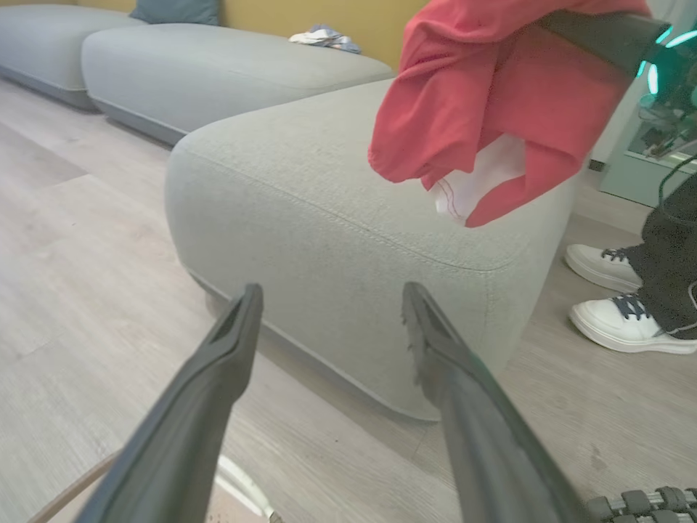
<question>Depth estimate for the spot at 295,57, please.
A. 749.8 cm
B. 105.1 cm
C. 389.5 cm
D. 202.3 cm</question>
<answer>B</answer>
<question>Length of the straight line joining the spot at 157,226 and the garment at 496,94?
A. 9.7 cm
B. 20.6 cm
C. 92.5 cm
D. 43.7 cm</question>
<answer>C</answer>
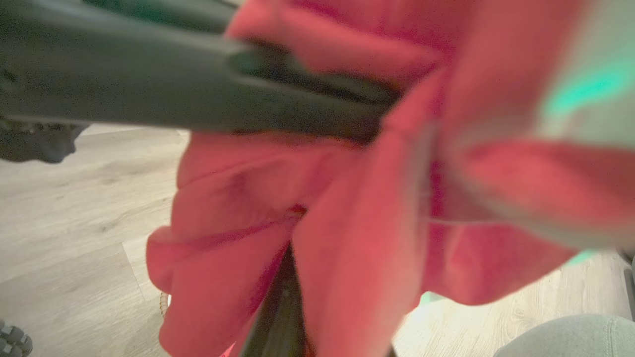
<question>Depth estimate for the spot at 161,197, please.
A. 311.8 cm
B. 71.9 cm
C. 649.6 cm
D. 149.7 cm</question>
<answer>B</answer>
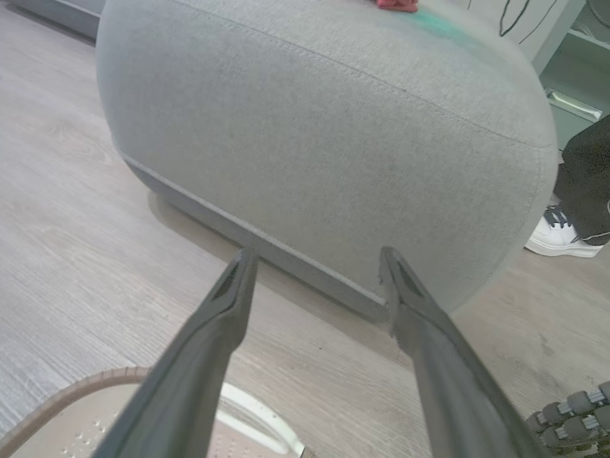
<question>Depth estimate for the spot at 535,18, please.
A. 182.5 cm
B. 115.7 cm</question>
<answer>B</answer>
